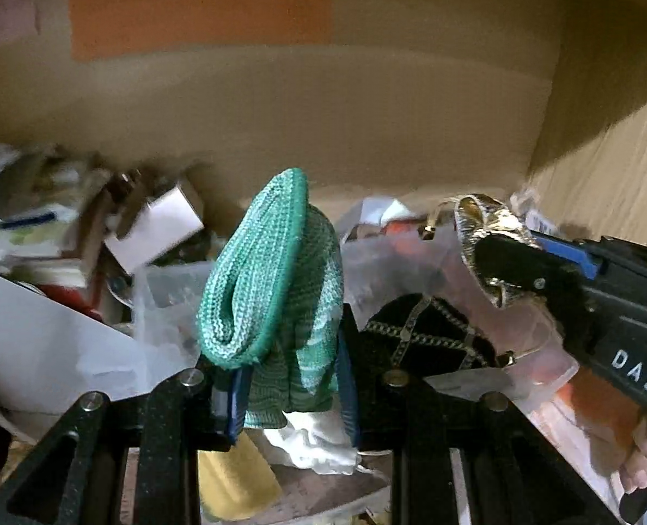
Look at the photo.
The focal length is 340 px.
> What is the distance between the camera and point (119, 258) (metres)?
Approximately 0.209 metres.
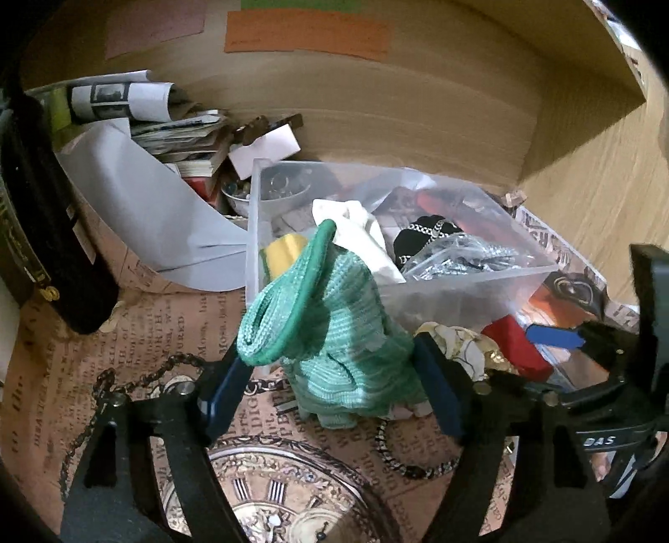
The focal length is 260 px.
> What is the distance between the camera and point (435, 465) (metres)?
Approximately 0.111 metres.
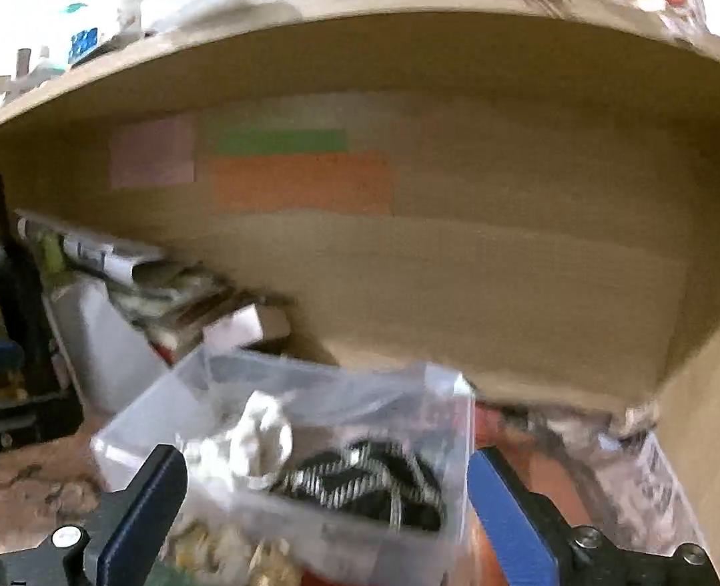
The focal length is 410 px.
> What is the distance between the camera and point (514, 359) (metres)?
Approximately 0.411 metres.
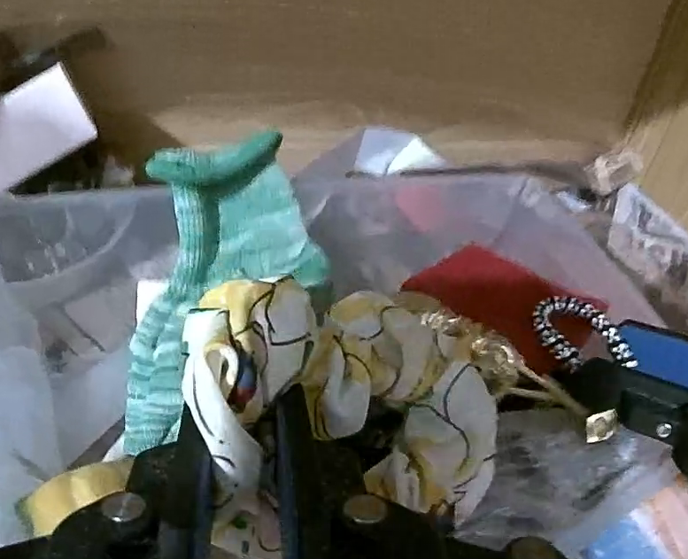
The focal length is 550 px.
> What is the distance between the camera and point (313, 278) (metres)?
Approximately 0.156 metres.
